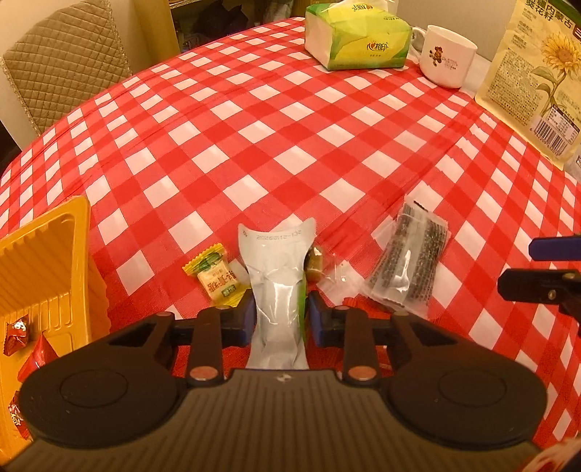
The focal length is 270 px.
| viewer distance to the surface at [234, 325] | 9.7 cm. |
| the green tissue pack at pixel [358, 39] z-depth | 27.9 cm. |
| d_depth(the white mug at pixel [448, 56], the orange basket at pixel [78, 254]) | 15.2 cm. |
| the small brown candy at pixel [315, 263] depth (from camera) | 16.8 cm. |
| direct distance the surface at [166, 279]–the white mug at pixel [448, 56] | 43.1 cm. |
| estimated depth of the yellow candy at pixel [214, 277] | 17.0 cm. |
